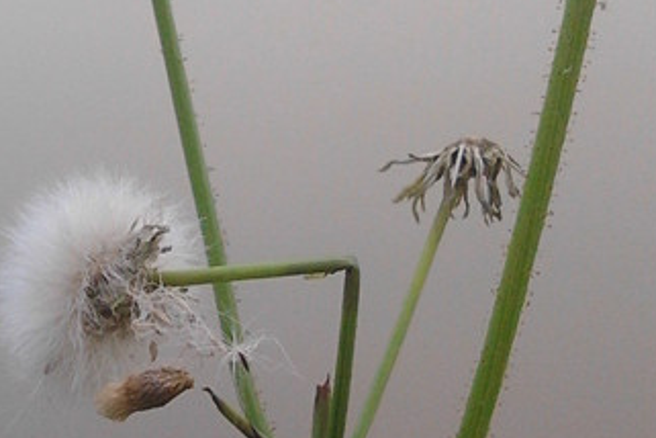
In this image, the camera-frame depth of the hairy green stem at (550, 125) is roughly 28.8 centimetres.
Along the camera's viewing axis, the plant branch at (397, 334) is 29.6 centimetres out.
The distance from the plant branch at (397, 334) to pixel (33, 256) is 5.2 centimetres.
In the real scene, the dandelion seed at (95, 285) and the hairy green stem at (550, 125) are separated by 6.3 centimetres, point to point.
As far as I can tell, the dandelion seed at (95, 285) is 30.8 centimetres from the camera.
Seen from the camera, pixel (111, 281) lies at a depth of 30.5 centimetres.
